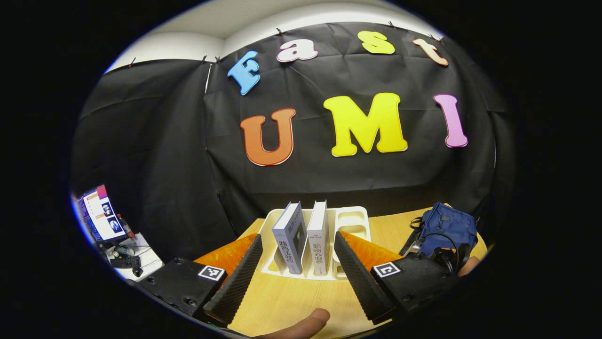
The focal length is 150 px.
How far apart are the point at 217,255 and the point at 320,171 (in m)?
0.670

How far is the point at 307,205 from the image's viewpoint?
2.551 feet

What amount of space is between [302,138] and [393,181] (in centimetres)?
51.9

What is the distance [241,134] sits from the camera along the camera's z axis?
905mm

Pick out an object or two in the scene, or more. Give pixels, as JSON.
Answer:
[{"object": "white bookshelf", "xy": [350, 220]}, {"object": "blue schoolbag", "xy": [447, 226]}]

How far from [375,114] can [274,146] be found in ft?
1.849

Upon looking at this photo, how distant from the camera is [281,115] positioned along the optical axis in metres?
0.776

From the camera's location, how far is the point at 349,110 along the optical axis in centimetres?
62.3

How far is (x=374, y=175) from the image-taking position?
637 millimetres

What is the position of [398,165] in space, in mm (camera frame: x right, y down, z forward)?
(459, -29, 594)

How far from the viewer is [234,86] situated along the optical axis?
2.822 ft

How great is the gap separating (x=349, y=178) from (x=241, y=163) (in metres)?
0.687

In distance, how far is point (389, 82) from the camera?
52.2cm

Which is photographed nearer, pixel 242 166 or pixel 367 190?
pixel 367 190

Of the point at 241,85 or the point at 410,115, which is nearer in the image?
the point at 410,115

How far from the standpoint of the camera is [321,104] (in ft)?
2.206

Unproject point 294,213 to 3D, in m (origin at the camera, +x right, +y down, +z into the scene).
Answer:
(-0.019, 0.134, 0.406)
